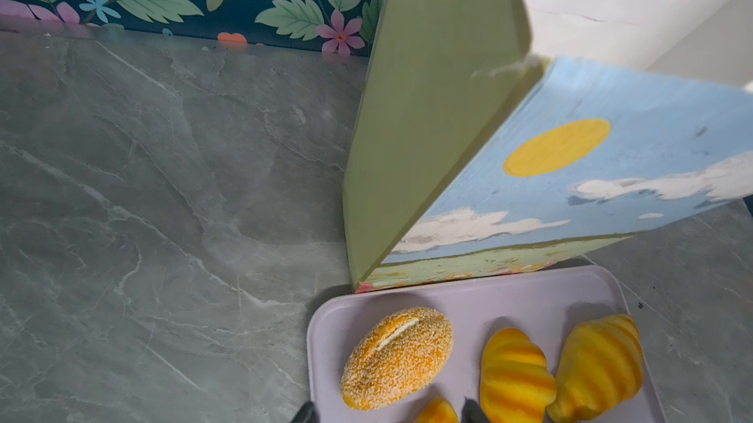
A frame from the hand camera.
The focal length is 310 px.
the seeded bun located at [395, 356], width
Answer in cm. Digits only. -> 6.1
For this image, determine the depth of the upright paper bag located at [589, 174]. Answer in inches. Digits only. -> 4.5
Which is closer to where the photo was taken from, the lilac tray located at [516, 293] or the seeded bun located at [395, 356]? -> seeded bun
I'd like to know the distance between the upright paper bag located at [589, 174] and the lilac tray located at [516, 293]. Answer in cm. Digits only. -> 26.2
